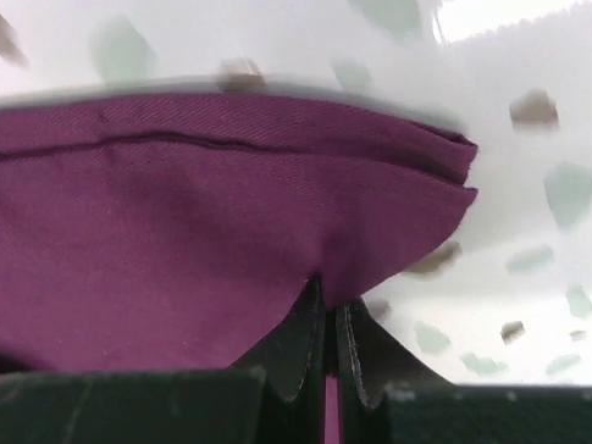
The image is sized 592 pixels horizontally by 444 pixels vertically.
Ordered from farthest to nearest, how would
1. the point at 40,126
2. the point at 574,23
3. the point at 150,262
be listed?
1. the point at 150,262
2. the point at 40,126
3. the point at 574,23

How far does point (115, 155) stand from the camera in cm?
11.6

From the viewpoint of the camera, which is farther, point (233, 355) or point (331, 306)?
point (233, 355)

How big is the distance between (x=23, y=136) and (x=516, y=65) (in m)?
0.112

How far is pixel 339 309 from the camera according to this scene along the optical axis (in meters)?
0.112

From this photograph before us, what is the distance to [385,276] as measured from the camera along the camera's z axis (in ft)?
0.436

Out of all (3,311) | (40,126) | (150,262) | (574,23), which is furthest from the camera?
(3,311)

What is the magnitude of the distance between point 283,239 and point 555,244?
7.6 centimetres

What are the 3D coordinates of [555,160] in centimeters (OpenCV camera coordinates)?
(6.2, -1.5, 11.0)

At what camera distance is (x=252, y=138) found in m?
0.111

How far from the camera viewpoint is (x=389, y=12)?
92 millimetres

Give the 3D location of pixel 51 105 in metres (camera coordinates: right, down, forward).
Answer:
(-0.055, -0.026, 0.113)

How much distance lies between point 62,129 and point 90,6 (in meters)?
0.031

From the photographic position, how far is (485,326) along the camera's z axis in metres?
0.155

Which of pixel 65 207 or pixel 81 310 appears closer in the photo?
pixel 65 207

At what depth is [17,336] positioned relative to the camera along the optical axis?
0.568 ft

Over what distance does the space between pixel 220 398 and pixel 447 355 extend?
15.2cm

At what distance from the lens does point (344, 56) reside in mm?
99

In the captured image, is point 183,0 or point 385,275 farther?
point 385,275

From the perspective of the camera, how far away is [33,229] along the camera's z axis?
0.134 metres

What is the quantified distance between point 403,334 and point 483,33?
10.3 centimetres

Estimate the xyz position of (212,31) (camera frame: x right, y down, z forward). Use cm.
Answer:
(-1.6, -3.8, 9.8)
